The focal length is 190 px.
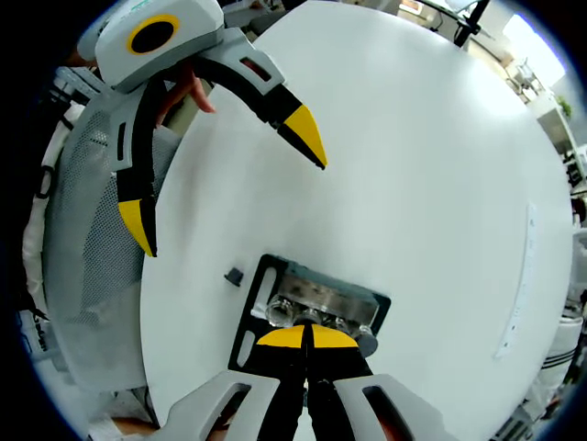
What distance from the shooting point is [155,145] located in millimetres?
186

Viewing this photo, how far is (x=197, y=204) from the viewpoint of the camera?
0.20m

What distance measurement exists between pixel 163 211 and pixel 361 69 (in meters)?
0.34

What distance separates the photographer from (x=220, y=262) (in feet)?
0.63

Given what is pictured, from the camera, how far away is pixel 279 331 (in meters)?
0.09

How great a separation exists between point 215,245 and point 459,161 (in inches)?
12.83

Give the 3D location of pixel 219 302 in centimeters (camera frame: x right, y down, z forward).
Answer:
(-9.0, 7.6, 19.0)

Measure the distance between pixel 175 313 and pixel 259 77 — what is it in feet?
0.85

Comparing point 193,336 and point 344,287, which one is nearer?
point 344,287

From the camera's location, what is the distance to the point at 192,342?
188 mm

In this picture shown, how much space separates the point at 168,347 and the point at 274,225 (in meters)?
0.23

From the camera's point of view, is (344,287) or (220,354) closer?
(344,287)

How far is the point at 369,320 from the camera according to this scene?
0.459ft

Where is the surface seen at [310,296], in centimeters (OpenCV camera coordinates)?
(0.7, 4.9, 14.4)

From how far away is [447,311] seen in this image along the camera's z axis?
0.576 ft

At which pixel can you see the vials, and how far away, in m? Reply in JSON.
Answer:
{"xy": [280, 311], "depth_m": 0.140}

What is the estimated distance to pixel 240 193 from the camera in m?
0.20

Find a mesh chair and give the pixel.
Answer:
[82, 302]

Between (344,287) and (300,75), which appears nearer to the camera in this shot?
(344,287)
